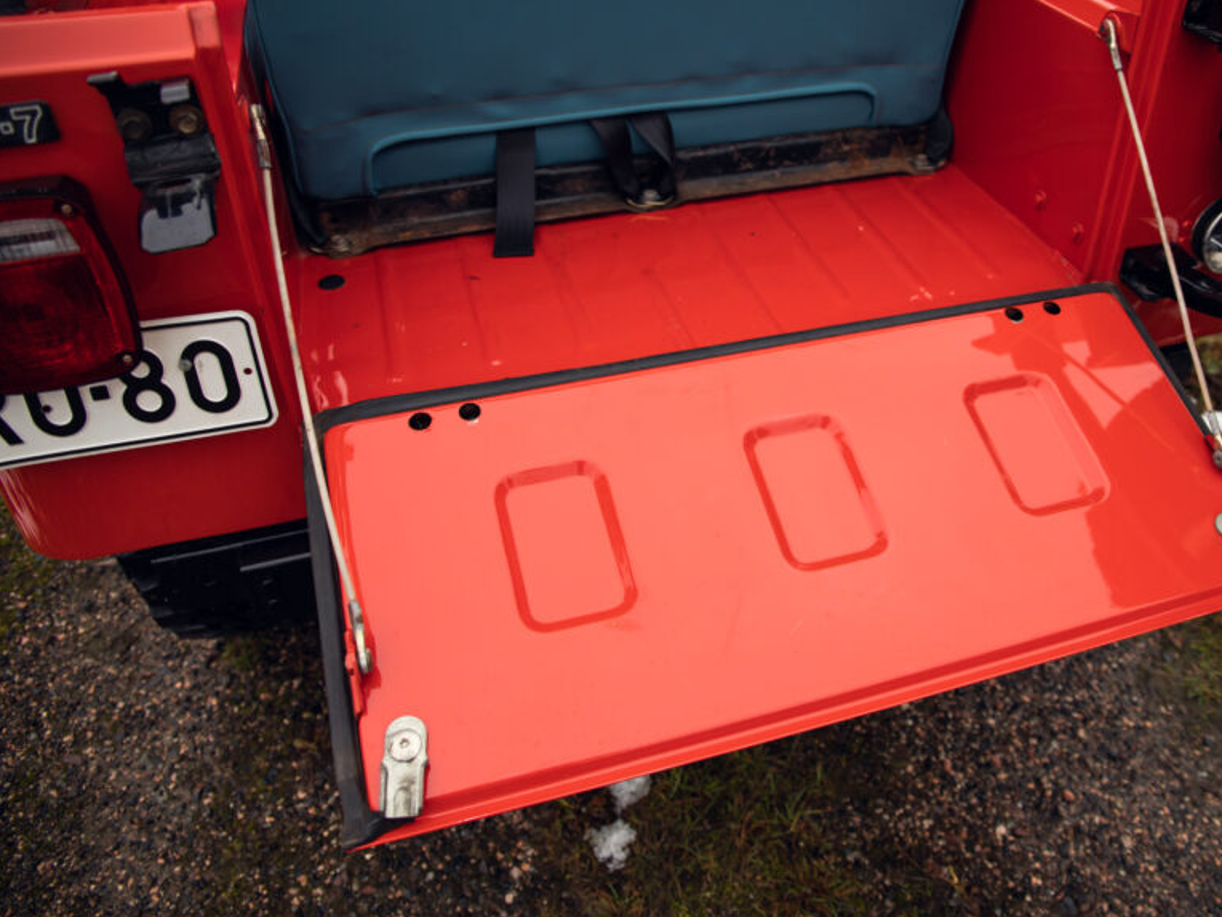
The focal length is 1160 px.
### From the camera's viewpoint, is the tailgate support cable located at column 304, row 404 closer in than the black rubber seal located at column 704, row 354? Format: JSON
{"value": true}

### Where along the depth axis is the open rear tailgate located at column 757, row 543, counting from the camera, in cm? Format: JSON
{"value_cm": 119.9}

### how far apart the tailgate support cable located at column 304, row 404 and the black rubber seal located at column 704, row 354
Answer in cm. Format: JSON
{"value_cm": 42.3}

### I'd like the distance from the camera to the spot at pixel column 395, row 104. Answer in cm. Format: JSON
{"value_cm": 136.4}

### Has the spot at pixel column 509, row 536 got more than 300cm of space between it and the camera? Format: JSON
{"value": false}

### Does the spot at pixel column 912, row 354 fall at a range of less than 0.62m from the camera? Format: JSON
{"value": false}

